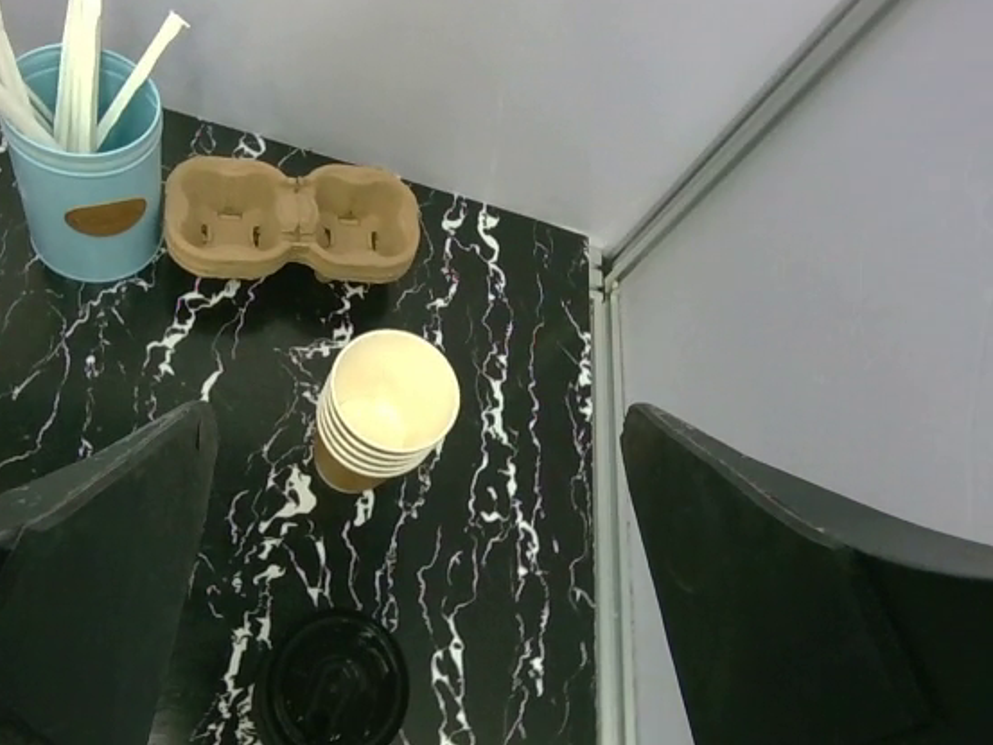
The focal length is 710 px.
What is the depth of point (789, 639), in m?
0.082
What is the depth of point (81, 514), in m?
0.091
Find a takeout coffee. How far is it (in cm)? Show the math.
Location: (333, 679)
Edges: (257, 679), (408, 679)
Size in the image = 408 - 257 = 151 px
Real size ≈ 9.2 cm
Distance from the camera = focal length · real size / size in the image = 710 · 9.2 / 151 = 43.3 cm
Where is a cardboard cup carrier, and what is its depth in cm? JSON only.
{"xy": [293, 221], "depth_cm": 59.3}
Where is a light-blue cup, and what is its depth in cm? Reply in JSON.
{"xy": [87, 176], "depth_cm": 48.2}
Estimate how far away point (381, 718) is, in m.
0.425
